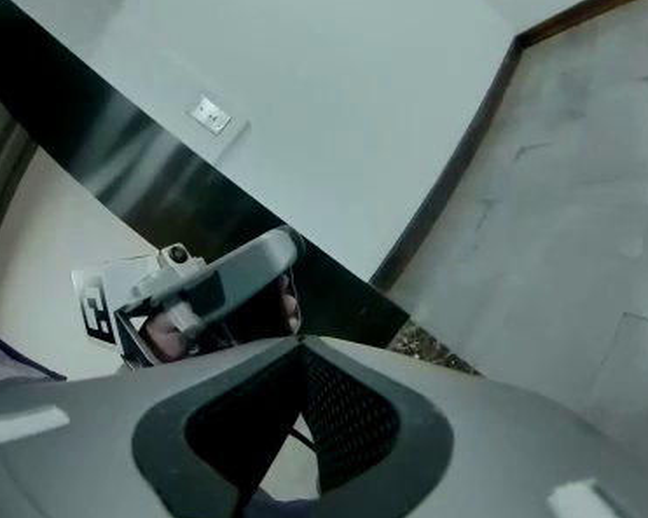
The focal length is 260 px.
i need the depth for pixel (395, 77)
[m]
1.44 m
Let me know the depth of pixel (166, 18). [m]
0.98 m
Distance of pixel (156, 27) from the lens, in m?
0.98 m
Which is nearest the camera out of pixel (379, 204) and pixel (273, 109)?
pixel (273, 109)
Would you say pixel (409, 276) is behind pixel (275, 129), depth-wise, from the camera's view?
yep
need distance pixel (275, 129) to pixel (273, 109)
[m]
0.12 m
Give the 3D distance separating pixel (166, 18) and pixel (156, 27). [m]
0.08 m
